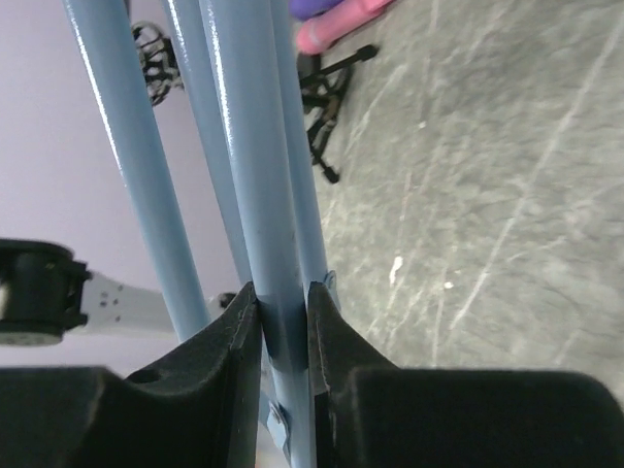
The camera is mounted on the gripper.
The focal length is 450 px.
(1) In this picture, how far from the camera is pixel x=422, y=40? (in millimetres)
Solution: 400
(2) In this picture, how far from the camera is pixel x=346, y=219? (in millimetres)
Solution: 543
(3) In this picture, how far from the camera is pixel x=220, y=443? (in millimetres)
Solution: 64
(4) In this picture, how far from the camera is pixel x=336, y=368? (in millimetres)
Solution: 75
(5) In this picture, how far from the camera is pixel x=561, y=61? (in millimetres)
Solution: 256
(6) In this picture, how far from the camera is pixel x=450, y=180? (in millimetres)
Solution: 350
